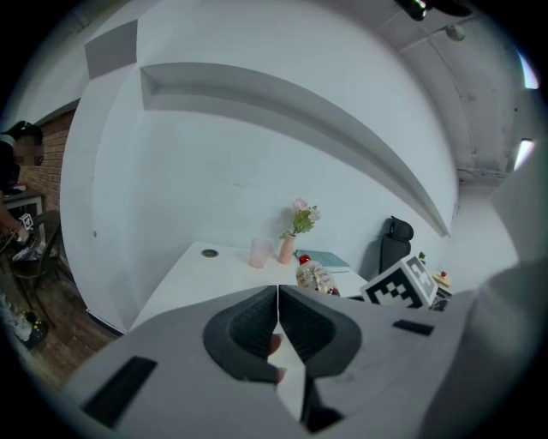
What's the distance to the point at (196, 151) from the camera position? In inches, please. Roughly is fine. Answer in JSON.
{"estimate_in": 18}
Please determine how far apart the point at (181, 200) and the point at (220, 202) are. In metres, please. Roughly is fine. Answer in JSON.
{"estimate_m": 0.18}
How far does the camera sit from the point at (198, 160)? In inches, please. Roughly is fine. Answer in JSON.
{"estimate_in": 19}
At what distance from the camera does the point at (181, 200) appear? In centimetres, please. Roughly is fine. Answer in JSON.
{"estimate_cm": 49}
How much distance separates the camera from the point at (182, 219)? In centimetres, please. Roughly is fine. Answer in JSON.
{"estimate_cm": 51}
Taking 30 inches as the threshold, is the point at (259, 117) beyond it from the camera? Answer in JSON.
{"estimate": false}
